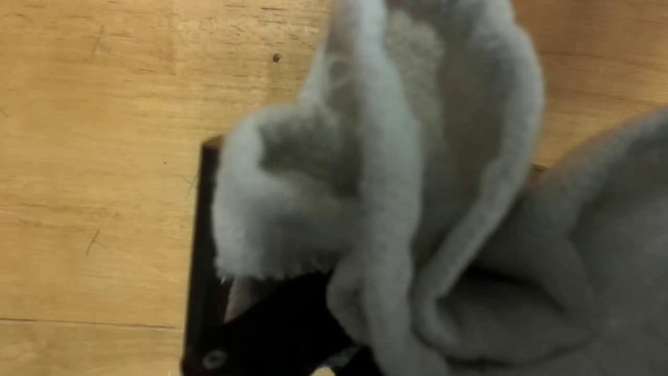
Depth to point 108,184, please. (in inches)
8.4 in
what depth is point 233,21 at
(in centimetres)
19.8 cm
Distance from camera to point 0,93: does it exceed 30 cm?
No
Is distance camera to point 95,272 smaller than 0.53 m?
Yes
